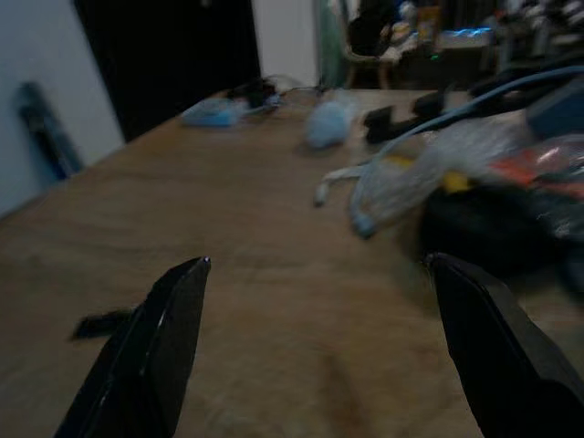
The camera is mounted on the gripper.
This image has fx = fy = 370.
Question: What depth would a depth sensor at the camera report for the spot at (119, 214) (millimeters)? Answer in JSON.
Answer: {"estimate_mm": 329}

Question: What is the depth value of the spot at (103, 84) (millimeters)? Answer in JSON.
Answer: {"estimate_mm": 849}

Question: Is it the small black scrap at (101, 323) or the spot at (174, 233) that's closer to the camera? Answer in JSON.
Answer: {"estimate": "small black scrap at (101, 323)"}

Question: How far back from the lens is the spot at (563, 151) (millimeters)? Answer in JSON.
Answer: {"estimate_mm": 209}

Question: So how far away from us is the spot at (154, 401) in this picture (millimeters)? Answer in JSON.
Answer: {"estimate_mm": 69}

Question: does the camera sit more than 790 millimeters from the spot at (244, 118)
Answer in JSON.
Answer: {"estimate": false}

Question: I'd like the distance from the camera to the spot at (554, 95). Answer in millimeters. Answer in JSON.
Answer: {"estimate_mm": 264}

